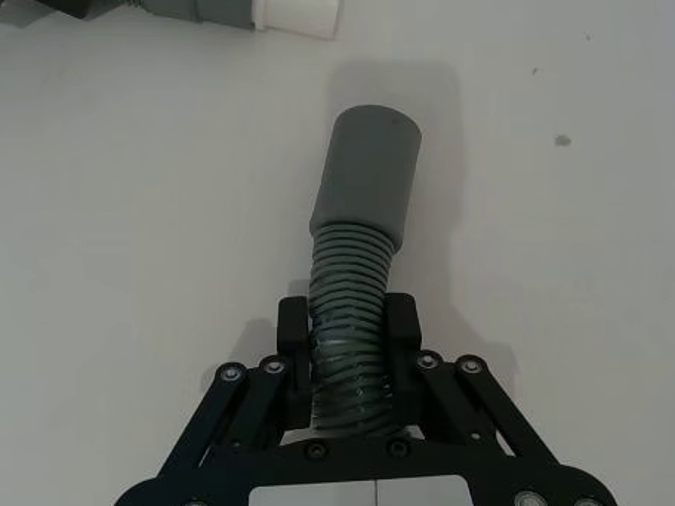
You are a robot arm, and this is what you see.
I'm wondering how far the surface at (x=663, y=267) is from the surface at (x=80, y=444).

0.160 m

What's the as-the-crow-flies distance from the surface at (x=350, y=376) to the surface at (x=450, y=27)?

0.111 m

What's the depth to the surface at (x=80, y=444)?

0.143 m

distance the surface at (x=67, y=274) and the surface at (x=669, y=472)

0.163 m

